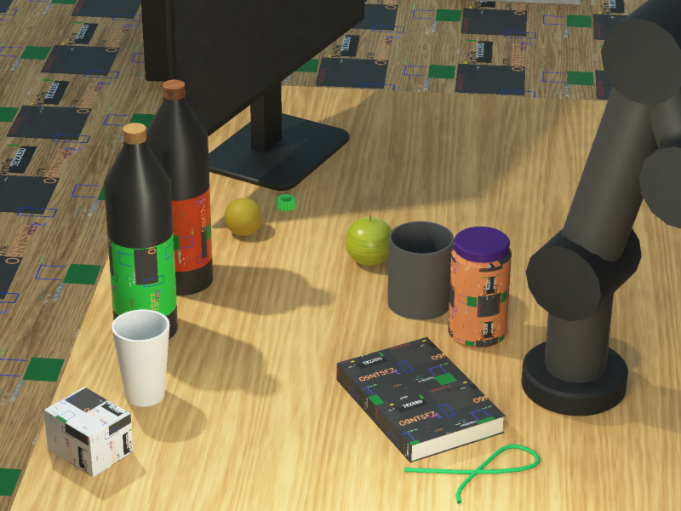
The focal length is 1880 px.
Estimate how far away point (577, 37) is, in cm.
512.9
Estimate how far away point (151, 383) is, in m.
2.421
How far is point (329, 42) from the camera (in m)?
3.093
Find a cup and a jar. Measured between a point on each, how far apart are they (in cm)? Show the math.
Cup: pixel (142, 355), depth ≈ 238.9 cm
Jar: pixel (479, 287), depth ≈ 250.3 cm
Difference in the image plane ≈ 44.5 cm
Depth difference = 250.3 - 238.9 = 11.4 cm
Total distance = sqrt(difference in the image plane^2 + depth difference^2) = sqrt(44.5^2 + 11.4^2) = 45.9 cm
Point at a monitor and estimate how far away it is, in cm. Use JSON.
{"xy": [250, 71], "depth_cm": 288.2}
